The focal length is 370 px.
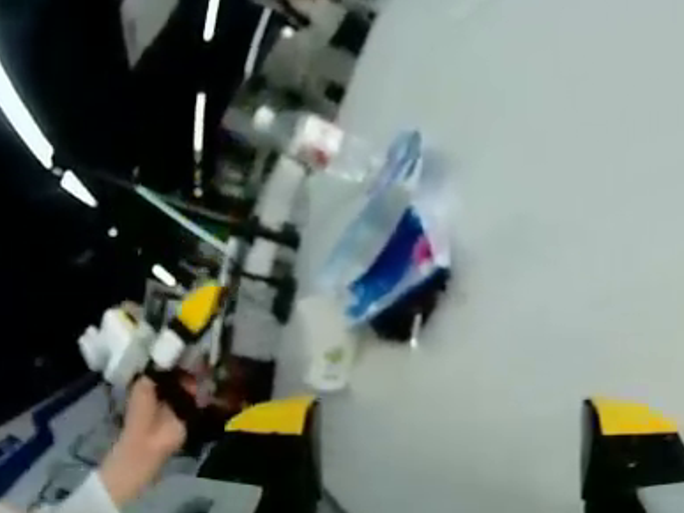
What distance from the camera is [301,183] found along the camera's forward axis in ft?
6.905

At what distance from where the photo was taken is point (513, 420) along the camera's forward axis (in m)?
0.175

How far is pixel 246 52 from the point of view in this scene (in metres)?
4.073

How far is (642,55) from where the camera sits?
0.137m

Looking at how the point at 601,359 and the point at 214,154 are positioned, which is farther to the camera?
the point at 214,154

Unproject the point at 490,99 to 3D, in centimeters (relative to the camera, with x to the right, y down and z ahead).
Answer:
(12.0, -13.3, 27.8)

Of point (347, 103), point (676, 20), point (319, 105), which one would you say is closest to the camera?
point (676, 20)

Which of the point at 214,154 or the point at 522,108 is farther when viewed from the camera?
the point at 214,154

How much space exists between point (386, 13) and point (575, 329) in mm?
1005

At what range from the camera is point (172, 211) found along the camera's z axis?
72.0 cm

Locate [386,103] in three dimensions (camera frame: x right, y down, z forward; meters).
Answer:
(0.061, -0.239, 0.551)

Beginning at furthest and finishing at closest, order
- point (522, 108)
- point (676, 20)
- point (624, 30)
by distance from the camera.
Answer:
point (522, 108) → point (624, 30) → point (676, 20)

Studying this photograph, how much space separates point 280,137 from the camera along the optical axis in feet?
1.519

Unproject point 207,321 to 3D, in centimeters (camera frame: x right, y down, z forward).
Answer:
(-12.6, 5.9, 32.7)

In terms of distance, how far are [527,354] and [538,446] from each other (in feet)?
0.170

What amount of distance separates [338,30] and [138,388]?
341.4cm

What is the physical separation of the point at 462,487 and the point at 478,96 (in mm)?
313

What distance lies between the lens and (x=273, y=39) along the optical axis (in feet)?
13.036

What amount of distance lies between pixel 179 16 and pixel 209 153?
72.48 inches

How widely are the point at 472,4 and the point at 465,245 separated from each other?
0.329 metres

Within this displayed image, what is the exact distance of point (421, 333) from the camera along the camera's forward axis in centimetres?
28.4

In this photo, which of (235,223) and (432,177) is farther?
(235,223)

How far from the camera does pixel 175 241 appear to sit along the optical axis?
3867 millimetres
